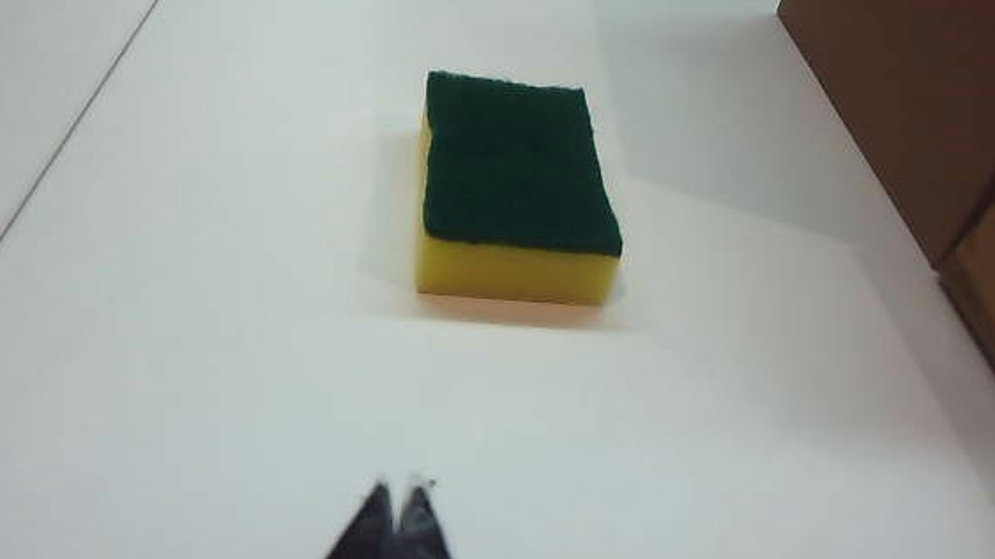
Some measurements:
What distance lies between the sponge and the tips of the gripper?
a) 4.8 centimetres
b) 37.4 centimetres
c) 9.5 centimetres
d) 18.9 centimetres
d) 18.9 centimetres
